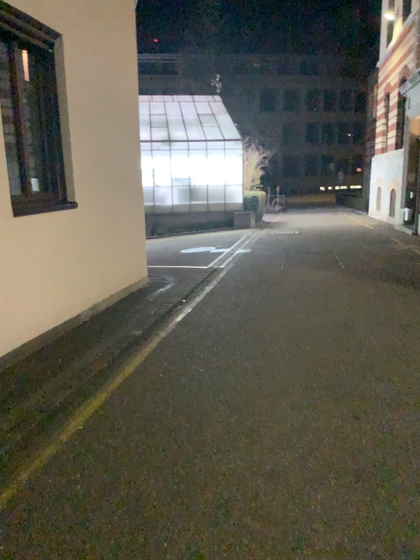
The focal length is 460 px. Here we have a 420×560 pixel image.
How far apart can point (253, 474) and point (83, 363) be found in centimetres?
214

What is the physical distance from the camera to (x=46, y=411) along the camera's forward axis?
3254 millimetres

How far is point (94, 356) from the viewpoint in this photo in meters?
4.25

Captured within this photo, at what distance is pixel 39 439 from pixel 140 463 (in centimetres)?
74

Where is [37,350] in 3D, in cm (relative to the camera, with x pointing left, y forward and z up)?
(159, 431, -71)

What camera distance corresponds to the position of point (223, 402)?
3299mm

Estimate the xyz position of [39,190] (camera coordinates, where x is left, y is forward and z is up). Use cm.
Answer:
(174, 475, 85)

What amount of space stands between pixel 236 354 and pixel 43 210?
2332 millimetres

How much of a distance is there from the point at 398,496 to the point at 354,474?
0.23 m

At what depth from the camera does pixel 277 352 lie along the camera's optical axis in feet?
13.9

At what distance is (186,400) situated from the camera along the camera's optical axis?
3355 mm

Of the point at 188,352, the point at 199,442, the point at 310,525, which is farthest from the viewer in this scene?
the point at 188,352

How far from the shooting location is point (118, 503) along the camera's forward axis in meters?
2.28

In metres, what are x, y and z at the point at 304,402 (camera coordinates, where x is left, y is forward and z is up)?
(-0.66, 3.23, -0.89)

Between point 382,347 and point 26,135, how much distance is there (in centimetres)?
398

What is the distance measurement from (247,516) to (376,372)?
6.44 ft

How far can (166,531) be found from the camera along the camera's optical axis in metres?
2.07

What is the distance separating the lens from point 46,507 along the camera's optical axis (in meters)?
2.27

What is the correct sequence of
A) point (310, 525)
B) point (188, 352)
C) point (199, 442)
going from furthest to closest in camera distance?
point (188, 352) > point (199, 442) > point (310, 525)

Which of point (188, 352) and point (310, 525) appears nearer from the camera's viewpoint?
point (310, 525)

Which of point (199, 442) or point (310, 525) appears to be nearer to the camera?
point (310, 525)

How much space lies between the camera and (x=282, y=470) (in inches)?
97.1
